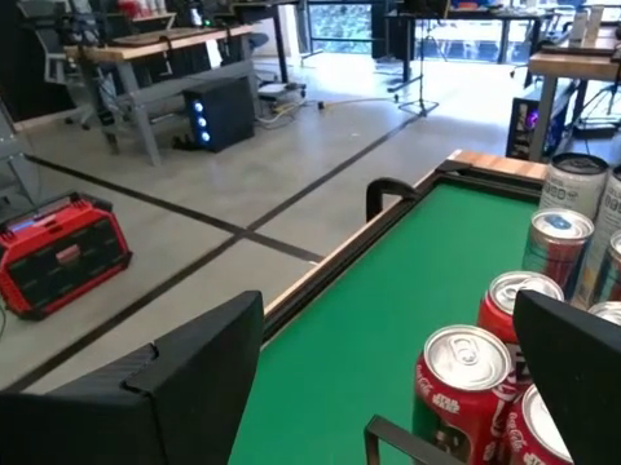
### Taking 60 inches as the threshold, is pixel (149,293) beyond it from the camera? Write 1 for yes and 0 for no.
1

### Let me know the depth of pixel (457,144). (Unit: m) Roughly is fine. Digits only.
3.31

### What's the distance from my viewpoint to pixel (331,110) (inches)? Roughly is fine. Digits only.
175

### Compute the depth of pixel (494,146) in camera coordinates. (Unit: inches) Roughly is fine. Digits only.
125

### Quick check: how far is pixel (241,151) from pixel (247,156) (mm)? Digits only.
177

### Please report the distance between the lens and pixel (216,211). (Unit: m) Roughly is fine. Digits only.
2.83

